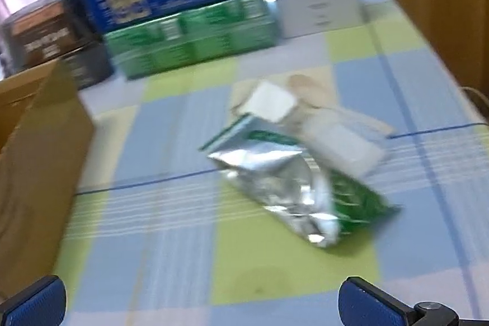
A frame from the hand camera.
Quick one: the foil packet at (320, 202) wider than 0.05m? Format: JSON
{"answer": true}
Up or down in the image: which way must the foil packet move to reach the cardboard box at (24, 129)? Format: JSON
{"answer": "up"}
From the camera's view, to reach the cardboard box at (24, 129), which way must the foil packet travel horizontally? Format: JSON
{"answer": "left"}
